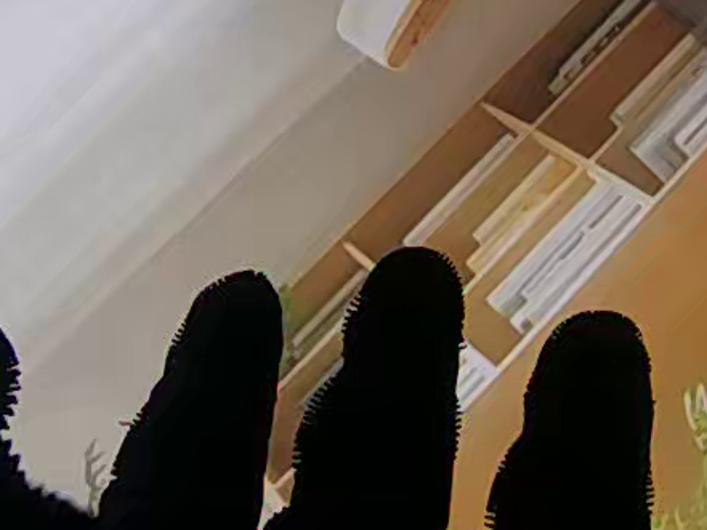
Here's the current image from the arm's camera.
I'd like to know the distance between point x=177, y=50 and point x=234, y=135. (in cm) Reply in plain English.
Roughly 6.0 centimeters in a straight line.
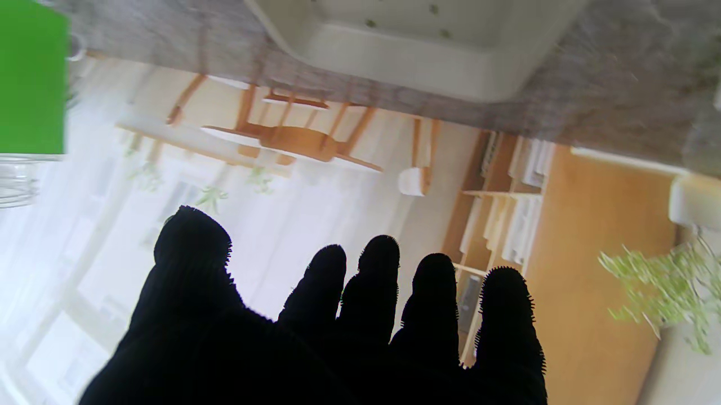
I'd like to know the distance between point x=639, y=25 and point x=644, y=279. (in cm) Reply in plain English.
Roughly 32.2 centimeters in a straight line.
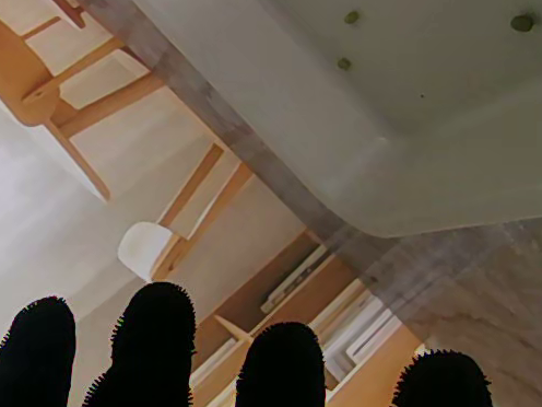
I'd like to know the distance between point x=442, y=11 and point x=250, y=274. (in cm) Reply in plain English.
Roughly 31.0 centimeters in a straight line.
